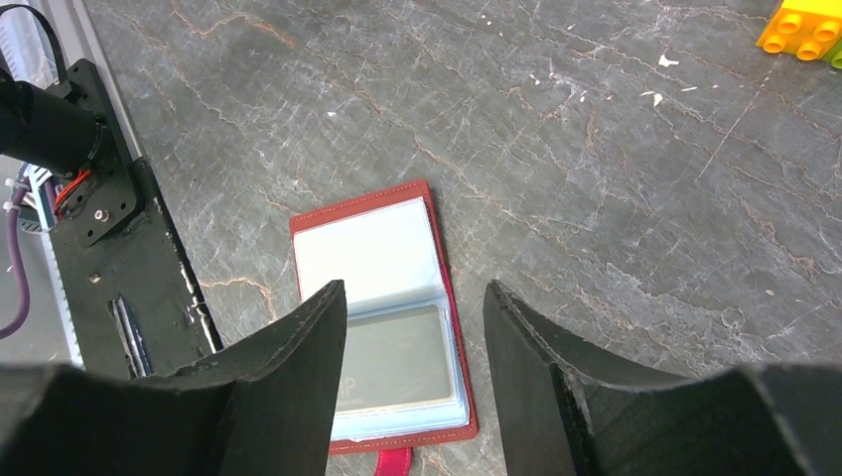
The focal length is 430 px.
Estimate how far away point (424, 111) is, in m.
0.301
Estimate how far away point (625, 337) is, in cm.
23.2
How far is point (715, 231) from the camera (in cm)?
22.9
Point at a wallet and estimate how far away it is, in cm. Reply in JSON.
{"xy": [366, 240], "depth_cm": 28.1}
